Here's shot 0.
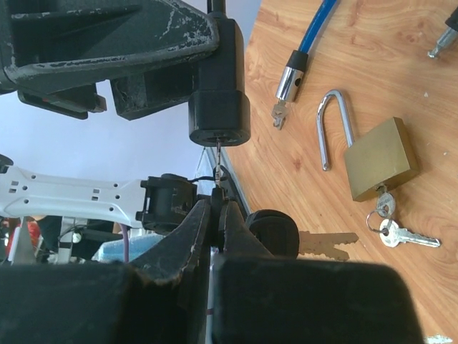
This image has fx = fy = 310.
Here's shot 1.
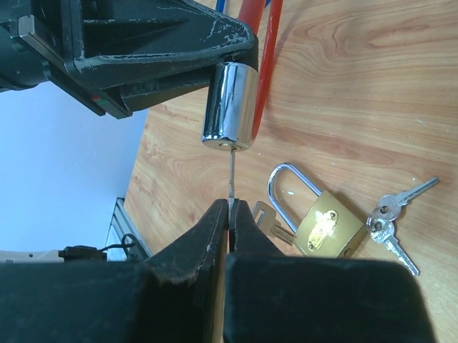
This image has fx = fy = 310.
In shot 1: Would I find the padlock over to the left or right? Right.
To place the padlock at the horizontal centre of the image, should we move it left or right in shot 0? Left.
